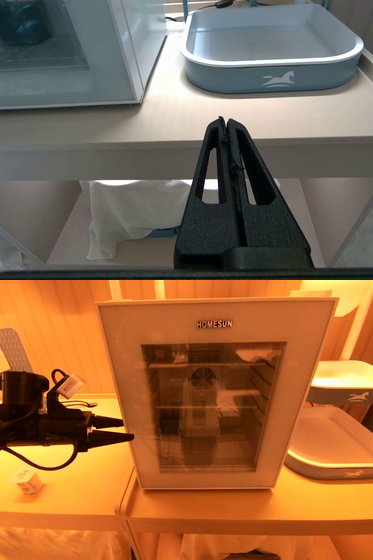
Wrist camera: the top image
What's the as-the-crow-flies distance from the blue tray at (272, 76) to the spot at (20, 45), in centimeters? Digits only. 39.5
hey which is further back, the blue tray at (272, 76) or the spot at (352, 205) spot at (352, 205)
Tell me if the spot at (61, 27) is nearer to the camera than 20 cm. nope
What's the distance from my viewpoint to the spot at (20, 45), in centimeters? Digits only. 39.1
